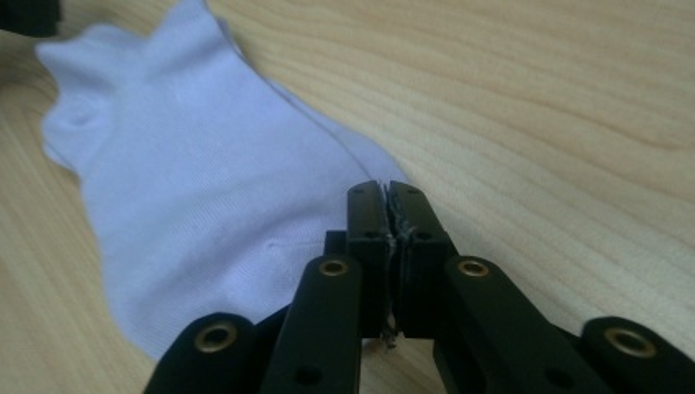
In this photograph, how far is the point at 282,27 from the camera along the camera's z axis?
18.3 centimetres

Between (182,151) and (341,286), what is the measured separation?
109 mm

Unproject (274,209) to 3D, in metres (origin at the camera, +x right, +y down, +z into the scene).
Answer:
(-0.021, 0.004, 0.105)

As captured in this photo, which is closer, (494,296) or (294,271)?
(494,296)

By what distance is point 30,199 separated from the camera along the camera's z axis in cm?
16.6

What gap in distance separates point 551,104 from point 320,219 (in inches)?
3.79

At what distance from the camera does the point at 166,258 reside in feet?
0.350

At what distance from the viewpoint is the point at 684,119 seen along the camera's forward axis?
117mm

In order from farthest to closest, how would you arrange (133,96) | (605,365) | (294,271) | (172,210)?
(133,96) → (172,210) → (294,271) → (605,365)

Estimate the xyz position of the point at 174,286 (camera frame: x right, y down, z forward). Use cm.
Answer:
(-4.9, 2.6, 10.2)

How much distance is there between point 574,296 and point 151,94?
0.184 meters

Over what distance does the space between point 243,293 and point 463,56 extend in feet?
0.412

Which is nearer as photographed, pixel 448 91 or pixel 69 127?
pixel 448 91

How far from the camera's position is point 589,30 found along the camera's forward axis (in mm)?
141

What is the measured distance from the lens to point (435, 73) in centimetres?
14.8

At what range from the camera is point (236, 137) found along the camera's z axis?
0.143m

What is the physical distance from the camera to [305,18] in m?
0.182
